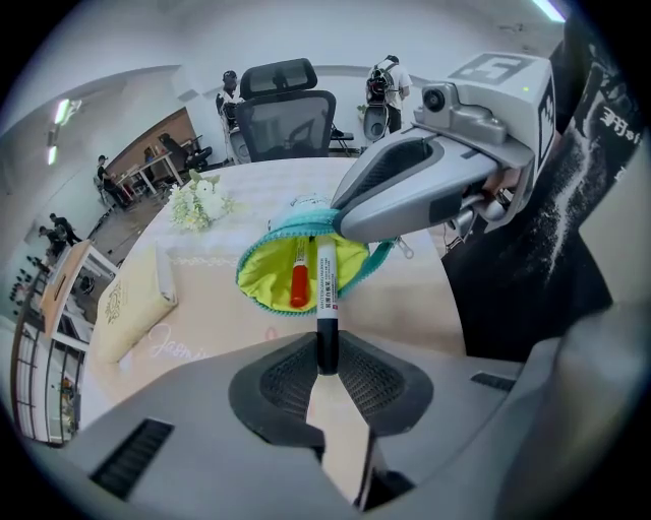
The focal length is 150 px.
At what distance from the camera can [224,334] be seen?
0.177 meters

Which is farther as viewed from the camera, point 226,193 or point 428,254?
point 226,193

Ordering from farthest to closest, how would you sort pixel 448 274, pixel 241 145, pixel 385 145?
pixel 241 145 > pixel 448 274 > pixel 385 145

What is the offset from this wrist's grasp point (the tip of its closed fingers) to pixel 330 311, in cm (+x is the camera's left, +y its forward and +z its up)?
(0.5, -1.1, 1.8)

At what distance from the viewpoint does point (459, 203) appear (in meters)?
0.085

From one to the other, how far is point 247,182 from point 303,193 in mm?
207

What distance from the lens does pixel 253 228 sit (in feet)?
0.964

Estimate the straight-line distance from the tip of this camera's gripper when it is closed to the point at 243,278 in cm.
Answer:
8.2

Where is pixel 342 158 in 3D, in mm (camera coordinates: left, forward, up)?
(-62, 496, 358)

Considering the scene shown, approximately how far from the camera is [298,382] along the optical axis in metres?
0.061

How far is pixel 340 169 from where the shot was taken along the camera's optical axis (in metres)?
0.441

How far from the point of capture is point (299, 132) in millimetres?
698

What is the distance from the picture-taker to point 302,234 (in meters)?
0.106

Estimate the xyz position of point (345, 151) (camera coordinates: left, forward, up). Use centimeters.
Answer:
(-37.9, 254.0, 200.0)

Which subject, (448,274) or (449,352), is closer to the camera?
(449,352)

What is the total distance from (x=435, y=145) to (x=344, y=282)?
14.0 cm

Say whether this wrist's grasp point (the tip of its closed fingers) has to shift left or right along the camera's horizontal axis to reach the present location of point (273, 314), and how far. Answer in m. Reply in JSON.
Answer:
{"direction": "left", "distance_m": 0.079}

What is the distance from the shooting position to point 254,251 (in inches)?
4.31

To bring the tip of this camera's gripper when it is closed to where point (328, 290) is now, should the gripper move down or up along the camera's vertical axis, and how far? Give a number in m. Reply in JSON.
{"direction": "up", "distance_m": 0.031}

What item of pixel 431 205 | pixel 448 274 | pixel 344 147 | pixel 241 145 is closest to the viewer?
pixel 431 205

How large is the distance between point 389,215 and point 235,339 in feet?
0.746

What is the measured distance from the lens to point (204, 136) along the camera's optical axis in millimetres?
2099

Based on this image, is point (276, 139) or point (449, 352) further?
point (276, 139)

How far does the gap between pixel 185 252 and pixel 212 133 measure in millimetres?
3578

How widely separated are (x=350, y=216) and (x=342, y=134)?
2971 mm

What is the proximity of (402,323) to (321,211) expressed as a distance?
0.586ft

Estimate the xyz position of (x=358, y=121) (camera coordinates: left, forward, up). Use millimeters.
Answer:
(-582, 2122, 2388)
